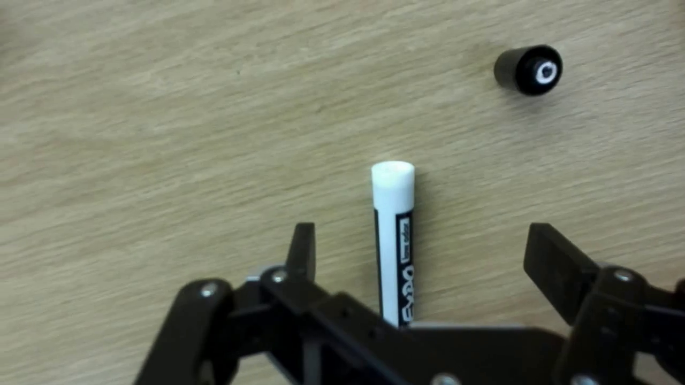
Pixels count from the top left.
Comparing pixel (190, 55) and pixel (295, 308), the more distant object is pixel (190, 55).
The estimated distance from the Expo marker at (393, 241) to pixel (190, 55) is 11.5 cm.
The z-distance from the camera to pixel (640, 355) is 22.4 cm.
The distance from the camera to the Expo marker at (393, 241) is 17.3 cm.
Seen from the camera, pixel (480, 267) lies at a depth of 19.9 cm.
